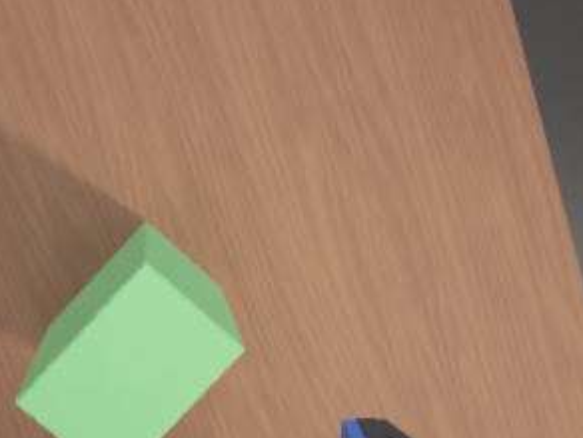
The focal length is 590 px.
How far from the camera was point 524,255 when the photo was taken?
26.4 cm

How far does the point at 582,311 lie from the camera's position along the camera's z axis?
27.5 cm

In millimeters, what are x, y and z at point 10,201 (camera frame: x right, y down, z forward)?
(-108, -7, 210)

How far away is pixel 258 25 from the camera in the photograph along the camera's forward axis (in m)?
0.221

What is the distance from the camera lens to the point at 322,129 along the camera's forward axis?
235 mm

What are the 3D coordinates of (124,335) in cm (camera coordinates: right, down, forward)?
(-4.9, 3.3, 16.7)

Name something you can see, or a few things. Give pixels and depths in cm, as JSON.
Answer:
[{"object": "block", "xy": [130, 355], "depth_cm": 16.8}]

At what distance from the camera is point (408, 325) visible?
25.8 cm

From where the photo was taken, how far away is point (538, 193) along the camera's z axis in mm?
261

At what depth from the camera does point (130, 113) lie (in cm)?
21.6

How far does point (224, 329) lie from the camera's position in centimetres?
17.7
